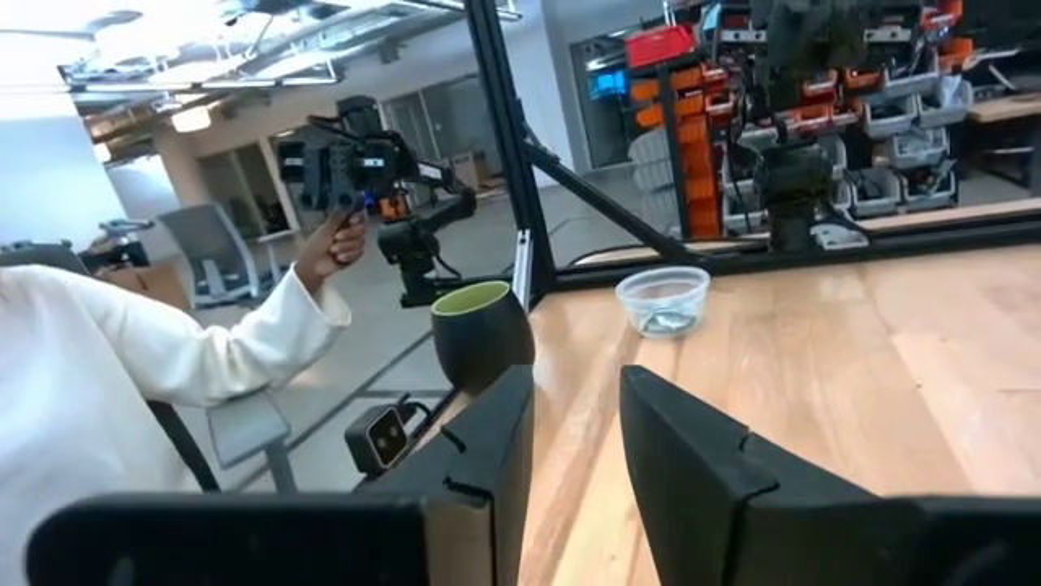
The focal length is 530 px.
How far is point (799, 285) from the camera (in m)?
0.63
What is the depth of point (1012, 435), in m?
0.34
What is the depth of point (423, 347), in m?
3.19
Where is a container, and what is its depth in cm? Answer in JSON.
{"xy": [662, 295], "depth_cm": 64.0}
